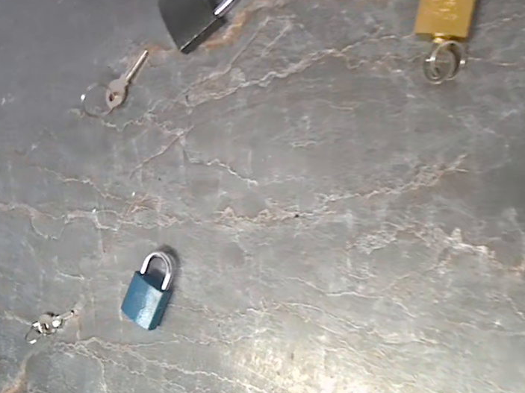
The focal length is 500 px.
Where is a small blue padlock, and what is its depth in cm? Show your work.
Position in the image: (145, 300)
Edge pixels: (137, 323), (164, 252)
Size in the image = √((164 − 137)² + (323 − 252)²) = 76 px
Actual size ≈ 4.2 cm
Distance = focal length × actual size / size in the image = 500 × 4.2 / 76 = 27.6 cm
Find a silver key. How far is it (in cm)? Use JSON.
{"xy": [116, 92], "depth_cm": 31.0}
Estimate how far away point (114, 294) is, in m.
0.315
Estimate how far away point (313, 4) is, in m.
0.258
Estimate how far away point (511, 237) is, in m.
0.224
